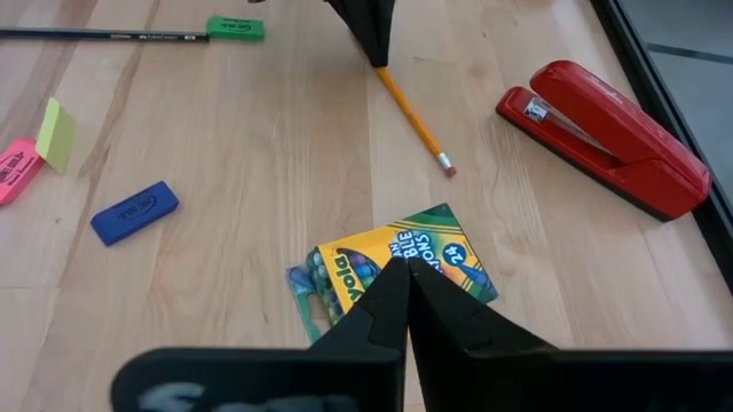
What is the distance between the camera and pixel (369, 40)? Use centimeters. Leave out the unit.
32.5

Which is nearer to the camera, would you say: pixel (478, 53) or the orange pencil near (409, 115)?
orange pencil near (409, 115)

Guess how far pixel (21, 212) is from the lens. Use centimeters. Leave out the unit.
23.1

For my depth test, please say which of pixel (427, 152) and pixel (456, 255) is the farther object.
pixel (427, 152)

How far is pixel (253, 134) from me, looking through this camera? Use centimeters. Leave out the unit.
28.9

How far is pixel (142, 124) from where the picture was taken? Use centimeters. Leave out the unit.
27.5

Using depth, how far is the orange pencil near (409, 115) from pixel (478, 53)? Use centimeters. Leave out the unit.
12.8

